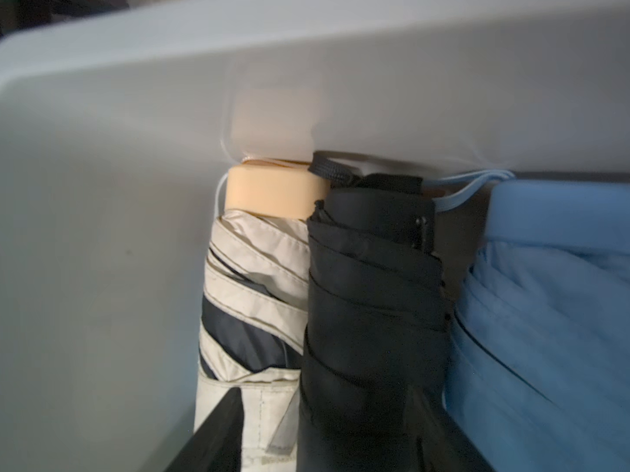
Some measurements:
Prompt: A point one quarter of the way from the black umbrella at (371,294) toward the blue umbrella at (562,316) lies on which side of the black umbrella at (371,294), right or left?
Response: Right

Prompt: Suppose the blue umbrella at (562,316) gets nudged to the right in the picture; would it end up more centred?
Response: No

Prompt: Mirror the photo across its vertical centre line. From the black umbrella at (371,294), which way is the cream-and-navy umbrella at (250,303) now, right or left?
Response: Right

